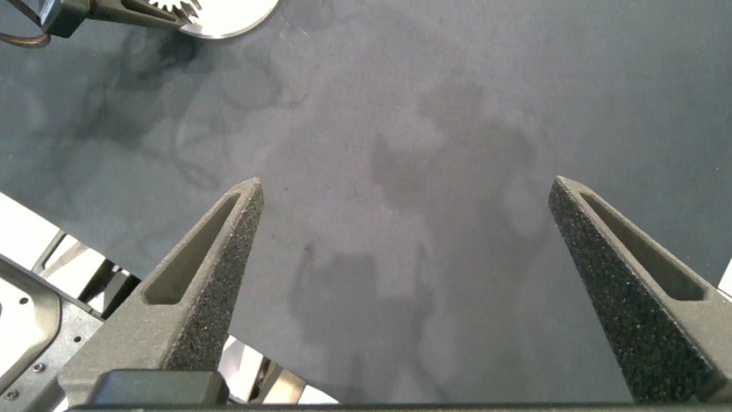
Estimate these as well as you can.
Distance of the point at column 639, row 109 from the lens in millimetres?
376
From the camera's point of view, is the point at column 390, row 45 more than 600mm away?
nope
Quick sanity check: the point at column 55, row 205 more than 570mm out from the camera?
nope
